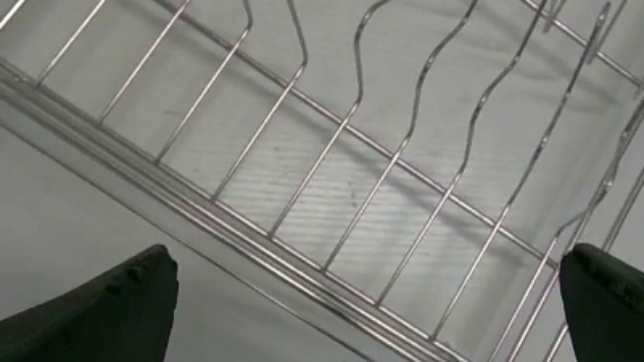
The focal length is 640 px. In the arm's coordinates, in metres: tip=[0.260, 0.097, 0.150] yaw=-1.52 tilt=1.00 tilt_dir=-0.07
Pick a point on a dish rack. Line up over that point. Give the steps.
Dish rack: pixel (401, 32)
Going straight down, the gripper lands at: (306, 255)
Offset right in the picture ≈ 0.048 m
Offset up in the picture ≈ 0.112 m
Picture right, in the arm's axes = (cos(yaw), sin(yaw)) = (cos(-1.52), sin(-1.52)) = (0.051, -0.999)
Picture up, in the arm's axes = (-sin(yaw), cos(yaw)) = (0.999, 0.051)
Move = offset right × picture right + offset up × picture up = 0.048 × (0.051, -0.999) + 0.112 × (0.999, 0.051) = (0.114, -0.042) m
Goal = tip + move = (0.260, 0.097) + (0.114, -0.042) = (0.374, 0.055) m
Distance to move = √(0.114² + (-0.042)²) = 0.121 m
Lined up already (within 0.02 m)? 0.121 ≥ 0.02, so no
